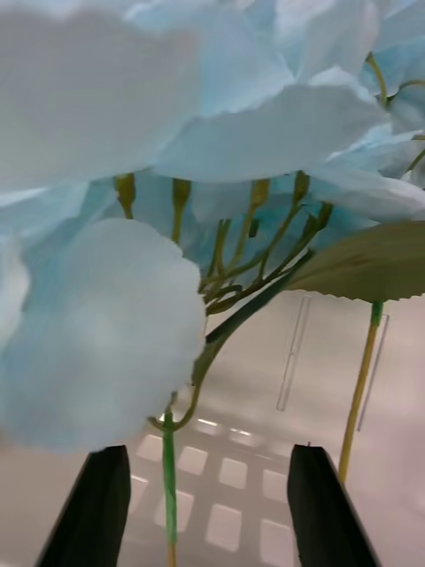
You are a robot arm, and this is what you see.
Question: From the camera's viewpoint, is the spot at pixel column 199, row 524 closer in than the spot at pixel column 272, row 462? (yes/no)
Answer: Yes

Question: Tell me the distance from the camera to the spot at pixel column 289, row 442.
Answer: 220 millimetres

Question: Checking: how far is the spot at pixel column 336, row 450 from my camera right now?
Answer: 217 millimetres

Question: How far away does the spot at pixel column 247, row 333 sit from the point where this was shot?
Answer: 225 millimetres

